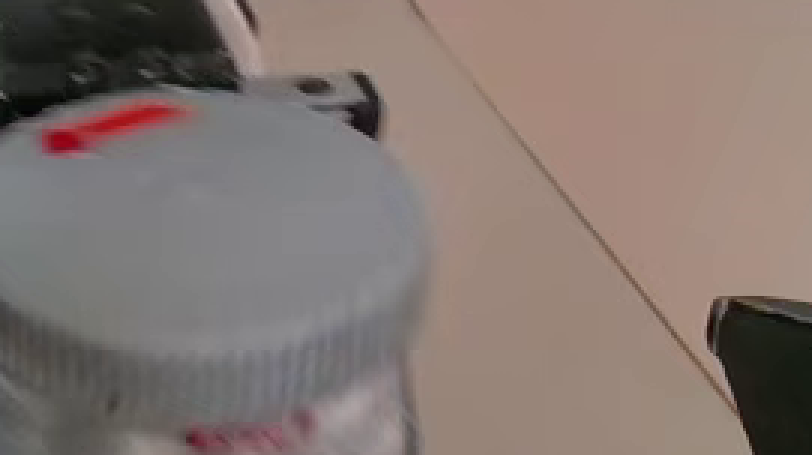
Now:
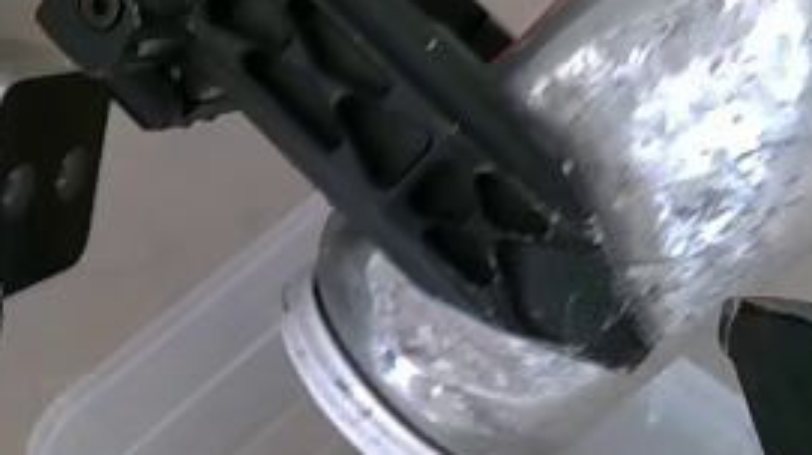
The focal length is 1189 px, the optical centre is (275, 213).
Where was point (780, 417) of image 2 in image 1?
on the gripper
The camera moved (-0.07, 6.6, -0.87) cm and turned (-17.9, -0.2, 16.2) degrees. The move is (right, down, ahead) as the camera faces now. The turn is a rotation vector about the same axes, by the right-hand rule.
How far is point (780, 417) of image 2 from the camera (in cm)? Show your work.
Match in image 1: it moves with the camera, so can't triangulate
Estimated depth ≈ 9.6 cm
